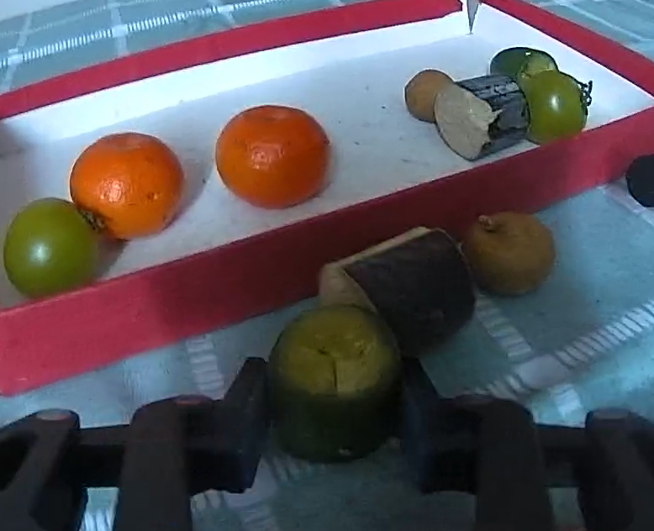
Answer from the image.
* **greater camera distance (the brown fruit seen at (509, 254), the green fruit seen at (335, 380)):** brown fruit
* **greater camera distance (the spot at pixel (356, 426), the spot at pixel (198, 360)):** spot at pixel (198, 360)
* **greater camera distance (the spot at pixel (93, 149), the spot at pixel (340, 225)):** spot at pixel (93, 149)
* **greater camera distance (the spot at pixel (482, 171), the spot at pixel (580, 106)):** spot at pixel (580, 106)
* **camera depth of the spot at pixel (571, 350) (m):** 0.179
